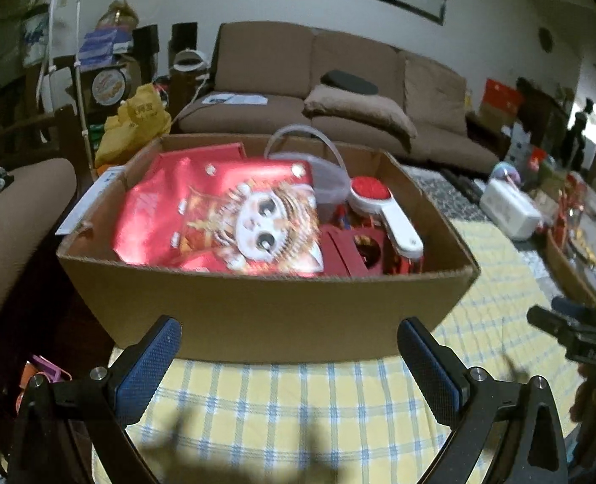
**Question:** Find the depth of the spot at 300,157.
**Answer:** 34 cm

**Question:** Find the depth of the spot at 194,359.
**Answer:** 22 cm

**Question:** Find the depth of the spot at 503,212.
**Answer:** 51 cm

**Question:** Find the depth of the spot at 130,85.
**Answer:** 108 cm

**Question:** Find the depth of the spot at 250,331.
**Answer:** 18 cm

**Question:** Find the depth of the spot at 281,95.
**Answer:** 138 cm

